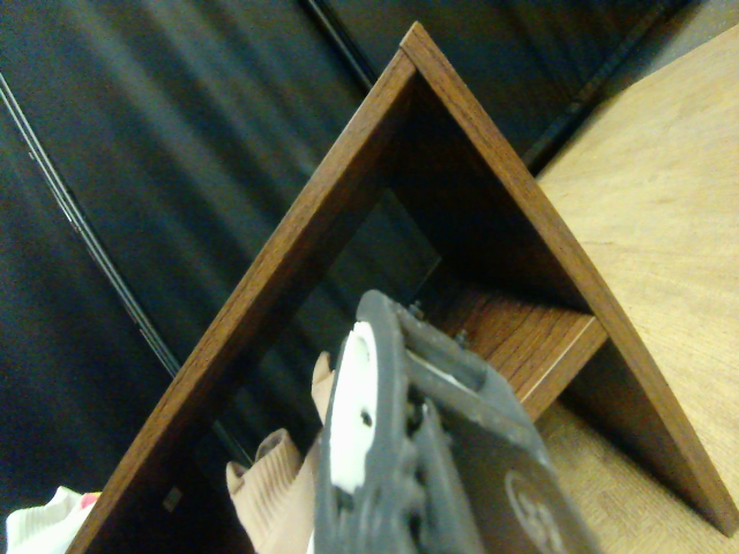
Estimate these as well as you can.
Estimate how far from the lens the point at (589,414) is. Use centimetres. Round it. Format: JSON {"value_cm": 27}
